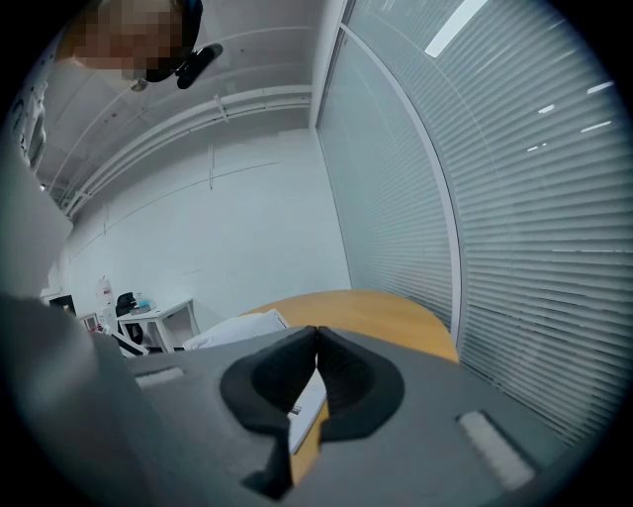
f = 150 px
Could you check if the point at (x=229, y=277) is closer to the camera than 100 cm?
No.

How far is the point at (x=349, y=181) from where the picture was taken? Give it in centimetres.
Roughly 104.6 cm.

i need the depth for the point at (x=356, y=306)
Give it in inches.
Roughly 26.0 in.

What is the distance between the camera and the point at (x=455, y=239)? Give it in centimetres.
Roughly 36.3 cm.

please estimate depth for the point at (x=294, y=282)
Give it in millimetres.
Roughly 1642 mm.

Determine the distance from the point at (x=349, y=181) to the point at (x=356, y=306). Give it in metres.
Roughly 0.882 m.

